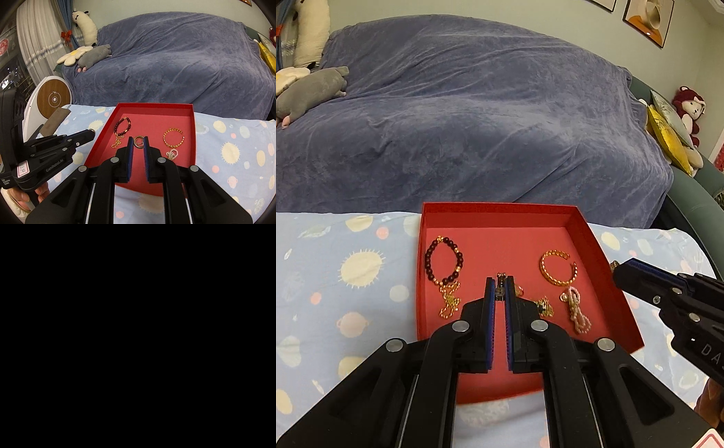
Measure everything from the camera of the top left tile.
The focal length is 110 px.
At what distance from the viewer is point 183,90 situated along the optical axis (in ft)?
2.173

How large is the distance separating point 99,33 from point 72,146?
5.519 feet

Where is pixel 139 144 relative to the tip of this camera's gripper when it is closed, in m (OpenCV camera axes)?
(0.003, 0.051, 0.150)

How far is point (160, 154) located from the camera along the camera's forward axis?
0.090 metres

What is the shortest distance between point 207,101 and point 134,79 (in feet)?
1.827

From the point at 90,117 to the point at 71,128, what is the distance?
3.94 inches

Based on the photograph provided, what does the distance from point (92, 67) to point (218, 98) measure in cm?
116.9

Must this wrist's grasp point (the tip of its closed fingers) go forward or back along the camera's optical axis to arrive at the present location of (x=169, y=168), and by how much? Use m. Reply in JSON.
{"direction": "back", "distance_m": 0.061}

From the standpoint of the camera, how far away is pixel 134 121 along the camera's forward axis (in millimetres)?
343

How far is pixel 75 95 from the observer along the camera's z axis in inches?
43.76

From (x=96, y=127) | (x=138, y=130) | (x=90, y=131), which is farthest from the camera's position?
(x=96, y=127)

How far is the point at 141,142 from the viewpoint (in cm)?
28.4

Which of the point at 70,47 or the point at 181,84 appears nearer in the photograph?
the point at 181,84

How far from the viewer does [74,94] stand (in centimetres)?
110.2

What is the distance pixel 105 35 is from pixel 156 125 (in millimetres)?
1494

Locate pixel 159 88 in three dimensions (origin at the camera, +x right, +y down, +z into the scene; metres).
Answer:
(0.149, -0.166, 0.730)

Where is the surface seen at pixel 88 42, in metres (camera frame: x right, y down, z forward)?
(-0.808, -1.131, 1.322)

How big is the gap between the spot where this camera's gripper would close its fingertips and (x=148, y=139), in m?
0.163

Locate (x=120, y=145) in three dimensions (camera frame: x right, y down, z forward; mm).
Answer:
(-49, 96, 289)

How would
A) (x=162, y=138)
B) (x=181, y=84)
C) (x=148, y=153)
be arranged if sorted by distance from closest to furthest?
(x=148, y=153)
(x=162, y=138)
(x=181, y=84)

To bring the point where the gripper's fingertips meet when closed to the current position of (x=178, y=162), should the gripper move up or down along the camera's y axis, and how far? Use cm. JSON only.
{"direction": "down", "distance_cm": 8.2}

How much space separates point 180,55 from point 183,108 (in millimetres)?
650

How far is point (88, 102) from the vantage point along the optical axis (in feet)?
3.594

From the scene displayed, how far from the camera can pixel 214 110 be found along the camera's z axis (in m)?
0.613

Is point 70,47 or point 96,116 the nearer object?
point 96,116

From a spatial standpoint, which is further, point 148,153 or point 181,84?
point 181,84

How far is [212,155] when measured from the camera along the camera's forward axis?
19.9 centimetres
